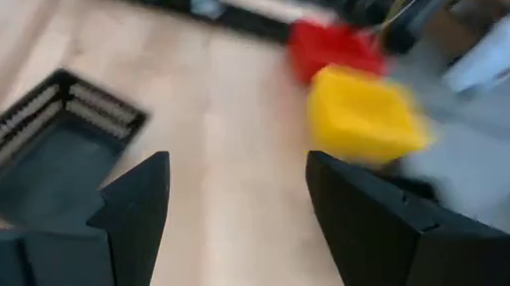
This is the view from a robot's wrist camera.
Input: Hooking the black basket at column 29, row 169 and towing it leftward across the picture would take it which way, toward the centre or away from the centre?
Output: away from the centre
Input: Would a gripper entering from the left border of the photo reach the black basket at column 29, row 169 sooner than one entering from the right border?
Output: yes
